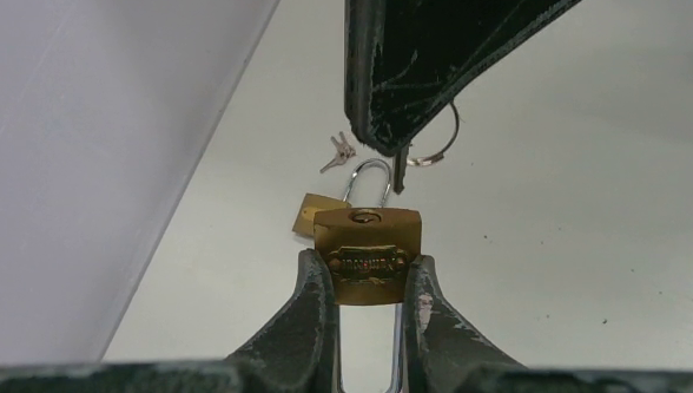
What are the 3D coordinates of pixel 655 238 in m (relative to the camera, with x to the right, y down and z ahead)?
(0.265, 0.036, 0.415)

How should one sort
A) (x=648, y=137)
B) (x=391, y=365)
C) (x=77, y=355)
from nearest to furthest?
1. (x=391, y=365)
2. (x=648, y=137)
3. (x=77, y=355)

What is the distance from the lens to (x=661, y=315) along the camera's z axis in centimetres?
39.5

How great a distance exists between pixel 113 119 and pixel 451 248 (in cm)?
49.4

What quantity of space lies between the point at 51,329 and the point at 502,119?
2.146 ft

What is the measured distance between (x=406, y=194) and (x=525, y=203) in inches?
5.31

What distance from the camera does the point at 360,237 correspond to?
0.136 m

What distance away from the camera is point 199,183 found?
0.777 meters

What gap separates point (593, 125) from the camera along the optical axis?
1.573ft

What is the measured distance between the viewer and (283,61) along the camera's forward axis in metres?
0.769

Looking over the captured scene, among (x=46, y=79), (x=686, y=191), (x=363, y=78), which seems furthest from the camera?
(x=46, y=79)

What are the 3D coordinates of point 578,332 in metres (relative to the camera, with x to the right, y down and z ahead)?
(0.200, 0.117, 0.425)

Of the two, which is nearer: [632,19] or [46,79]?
[632,19]

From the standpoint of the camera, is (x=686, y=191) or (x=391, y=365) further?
(x=686, y=191)

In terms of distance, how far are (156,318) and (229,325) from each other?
142 mm

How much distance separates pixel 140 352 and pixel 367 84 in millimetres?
706

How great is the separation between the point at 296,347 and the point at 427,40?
0.242 ft

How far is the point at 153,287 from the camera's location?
0.751 meters

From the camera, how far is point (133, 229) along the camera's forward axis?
77.5cm

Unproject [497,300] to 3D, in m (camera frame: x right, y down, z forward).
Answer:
(0.144, 0.098, 0.472)

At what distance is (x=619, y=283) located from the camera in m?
0.420

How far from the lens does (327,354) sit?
0.266 ft

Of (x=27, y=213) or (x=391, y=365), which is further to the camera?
(x=27, y=213)
